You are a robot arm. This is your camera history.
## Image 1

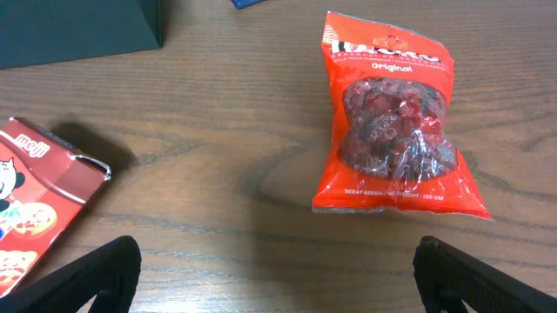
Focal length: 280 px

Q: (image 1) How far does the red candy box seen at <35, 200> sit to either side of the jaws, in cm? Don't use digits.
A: Left: fourteen centimetres
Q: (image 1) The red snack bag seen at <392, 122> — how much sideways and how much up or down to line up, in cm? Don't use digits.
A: Right: eight centimetres and up: one centimetre
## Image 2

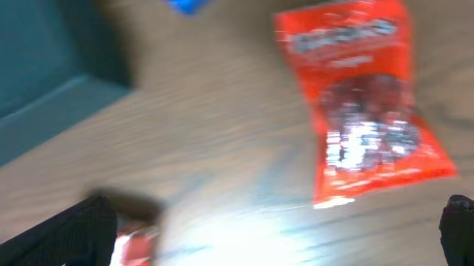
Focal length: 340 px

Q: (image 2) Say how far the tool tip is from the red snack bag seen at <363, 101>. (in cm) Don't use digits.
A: Eighteen centimetres
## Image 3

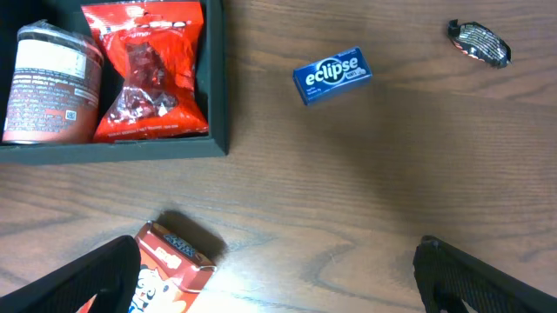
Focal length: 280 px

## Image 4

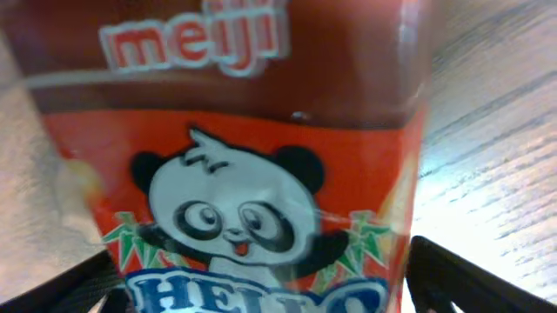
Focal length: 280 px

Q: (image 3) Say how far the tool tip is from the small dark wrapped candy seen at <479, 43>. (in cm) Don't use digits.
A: Thirty-six centimetres
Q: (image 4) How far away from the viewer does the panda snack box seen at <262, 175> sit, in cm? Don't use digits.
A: Four centimetres
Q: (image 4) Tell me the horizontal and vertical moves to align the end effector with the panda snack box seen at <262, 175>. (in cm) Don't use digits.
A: Left: zero centimetres and up: five centimetres
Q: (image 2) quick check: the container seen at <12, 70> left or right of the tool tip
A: Left
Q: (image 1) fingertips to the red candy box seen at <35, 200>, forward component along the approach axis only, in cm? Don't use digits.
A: Six centimetres
